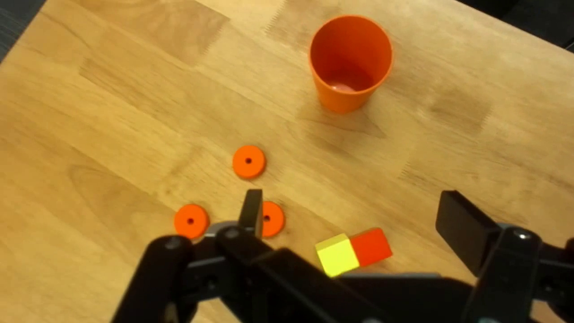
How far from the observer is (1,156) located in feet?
1.282

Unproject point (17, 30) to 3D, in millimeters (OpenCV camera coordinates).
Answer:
(-1082, -532, 1314)

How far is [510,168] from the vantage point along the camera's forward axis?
0.351m

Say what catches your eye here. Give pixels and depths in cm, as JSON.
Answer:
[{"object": "yellow cube", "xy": [337, 255], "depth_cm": 32.2}, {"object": "orange-red cube", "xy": [371, 246], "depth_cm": 31.9}, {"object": "wooden table", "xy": [134, 134], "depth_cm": 38.4}, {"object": "tapered orange cup", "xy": [341, 101], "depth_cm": 31.6}]

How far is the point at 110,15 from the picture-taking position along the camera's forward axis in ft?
1.353

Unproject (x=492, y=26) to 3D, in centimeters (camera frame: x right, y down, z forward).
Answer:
(23.6, -15.8, 38.1)

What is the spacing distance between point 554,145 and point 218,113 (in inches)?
14.53

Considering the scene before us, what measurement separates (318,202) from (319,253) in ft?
0.188

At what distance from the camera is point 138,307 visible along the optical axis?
0.081 meters

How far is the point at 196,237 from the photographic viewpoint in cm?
35.2

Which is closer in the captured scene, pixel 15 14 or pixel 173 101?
pixel 173 101

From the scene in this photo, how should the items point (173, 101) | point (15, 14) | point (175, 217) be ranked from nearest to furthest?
point (175, 217) < point (173, 101) < point (15, 14)

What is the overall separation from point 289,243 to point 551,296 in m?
0.258

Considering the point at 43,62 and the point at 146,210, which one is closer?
the point at 146,210

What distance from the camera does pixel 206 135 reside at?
14.90 inches

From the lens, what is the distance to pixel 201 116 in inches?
15.07

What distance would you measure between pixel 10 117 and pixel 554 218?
624 mm

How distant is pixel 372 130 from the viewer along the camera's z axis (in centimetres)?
36.7
